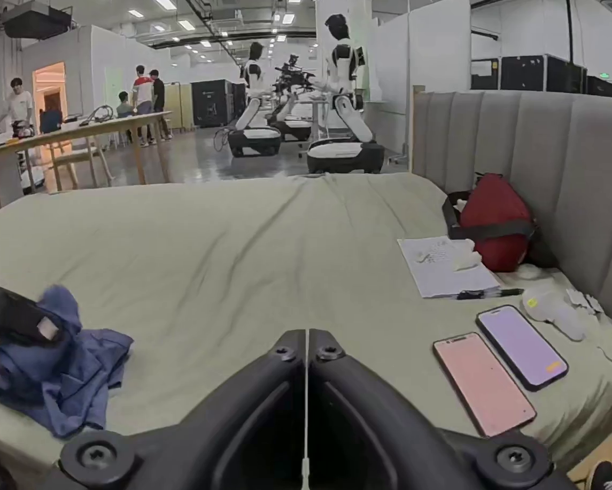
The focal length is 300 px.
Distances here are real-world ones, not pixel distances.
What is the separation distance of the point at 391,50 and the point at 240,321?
383.7 cm

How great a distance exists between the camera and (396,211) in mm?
826

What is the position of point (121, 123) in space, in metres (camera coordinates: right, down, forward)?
(-1.253, -0.777, 1.677)

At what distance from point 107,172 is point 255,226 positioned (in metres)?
3.240

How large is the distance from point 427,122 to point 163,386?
1.111 meters

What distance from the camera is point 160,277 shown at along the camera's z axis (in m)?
0.563

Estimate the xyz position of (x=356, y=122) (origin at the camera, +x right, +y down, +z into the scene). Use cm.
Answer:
(46.1, -109.8, 255.2)

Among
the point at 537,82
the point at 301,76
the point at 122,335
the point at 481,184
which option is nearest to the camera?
the point at 122,335

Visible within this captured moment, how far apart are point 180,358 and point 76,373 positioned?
0.503 ft

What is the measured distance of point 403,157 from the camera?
133.82 inches

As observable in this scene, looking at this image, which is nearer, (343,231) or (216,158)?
(343,231)

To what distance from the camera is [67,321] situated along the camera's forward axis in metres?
0.296

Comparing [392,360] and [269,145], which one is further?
[269,145]

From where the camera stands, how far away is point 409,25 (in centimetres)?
263.3

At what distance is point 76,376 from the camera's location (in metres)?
0.311

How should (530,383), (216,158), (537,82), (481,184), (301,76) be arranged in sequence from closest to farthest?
1. (530,383)
2. (481,184)
3. (301,76)
4. (537,82)
5. (216,158)

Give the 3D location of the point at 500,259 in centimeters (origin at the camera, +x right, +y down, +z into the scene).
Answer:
(37.3, 3.9, 50.9)

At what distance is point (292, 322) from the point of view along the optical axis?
1.500 feet

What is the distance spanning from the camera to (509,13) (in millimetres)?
4834

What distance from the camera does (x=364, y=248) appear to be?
0.650 metres

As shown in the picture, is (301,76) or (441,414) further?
(301,76)

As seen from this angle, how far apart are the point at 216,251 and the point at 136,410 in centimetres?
40.5

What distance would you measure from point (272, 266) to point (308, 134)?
15.411 feet
